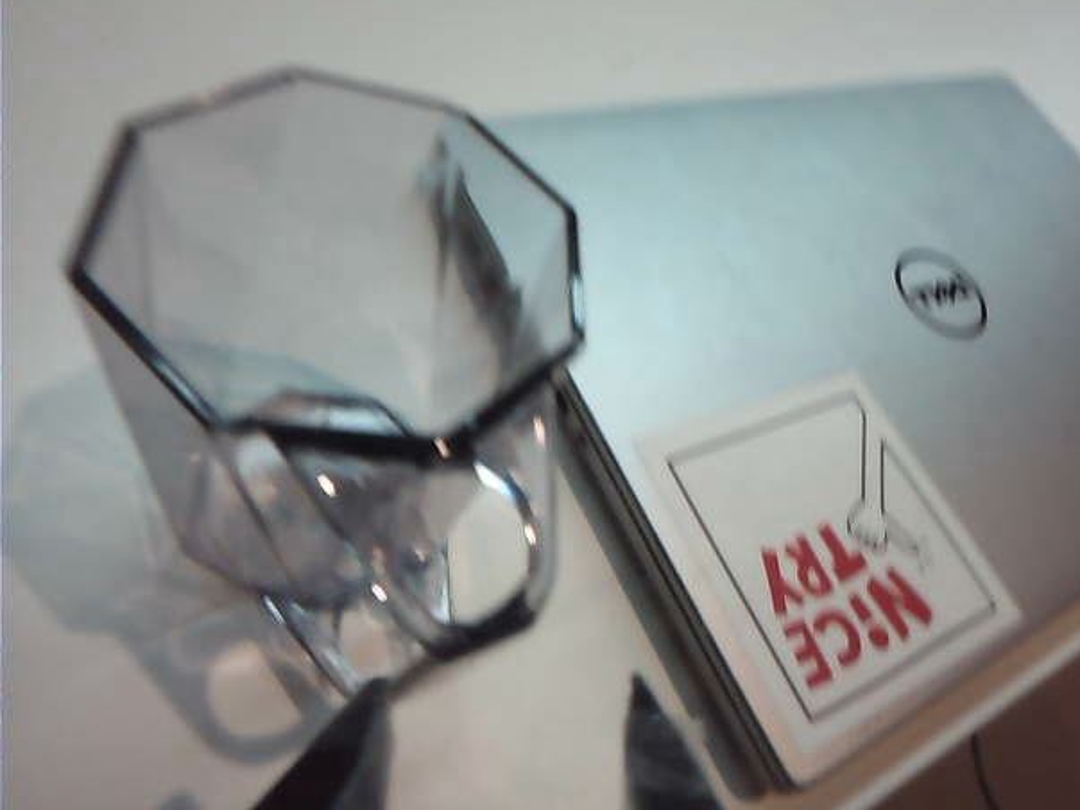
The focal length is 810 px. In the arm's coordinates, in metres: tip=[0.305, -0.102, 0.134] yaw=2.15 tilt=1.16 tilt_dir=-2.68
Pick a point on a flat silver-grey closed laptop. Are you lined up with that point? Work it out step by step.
Flat silver-grey closed laptop: at (860, 362)
Going straight down, the gripper lands: below the image
Error right in the image ≈ 0.126 m
Error up in the image ≈ 0.146 m
Image right, in the arm's axes = (cos(yaw), sin(yaw)) = (cos(2.15), sin(2.15)) = (-0.547, 0.837)
Image up, in the arm's axes = (-sin(yaw), cos(yaw)) = (-0.837, -0.547)
Move = error right * image right + error up * image up = 0.126 * (-0.547, 0.837) + 0.146 * (-0.837, -0.547) = (-0.191, 0.026) m
New position = tip + move = (0.305, -0.102) + (-0.191, 0.026) = (0.114, -0.076) m
Distance to move = sqrt((-0.191)^2 + 0.026^2) = 0.193 m
Lined up (within 0.02 m)? 0.193 >= 0.02, so no
